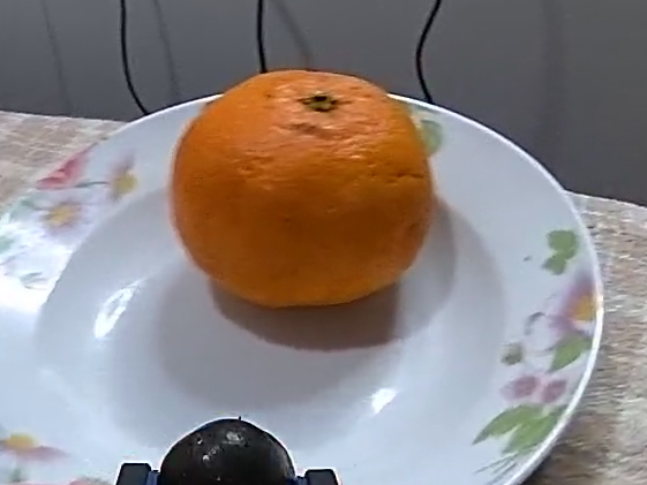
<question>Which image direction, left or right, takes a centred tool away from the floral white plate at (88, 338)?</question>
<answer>right</answer>
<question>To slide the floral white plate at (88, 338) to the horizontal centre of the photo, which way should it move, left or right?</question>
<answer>right</answer>
